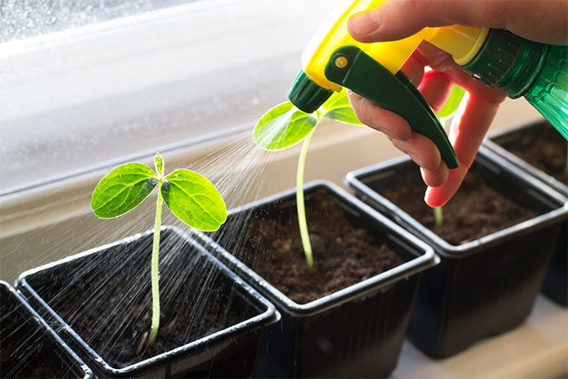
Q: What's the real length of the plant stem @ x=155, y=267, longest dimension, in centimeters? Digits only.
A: 7.3
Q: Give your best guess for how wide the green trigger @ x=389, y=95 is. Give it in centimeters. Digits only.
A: 1.6
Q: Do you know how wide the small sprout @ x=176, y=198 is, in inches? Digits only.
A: 1.9
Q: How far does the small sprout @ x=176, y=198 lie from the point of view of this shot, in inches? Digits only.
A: 20.8
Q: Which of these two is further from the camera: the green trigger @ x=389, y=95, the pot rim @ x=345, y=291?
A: pot rim
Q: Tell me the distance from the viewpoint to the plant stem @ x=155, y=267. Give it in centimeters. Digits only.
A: 54.5
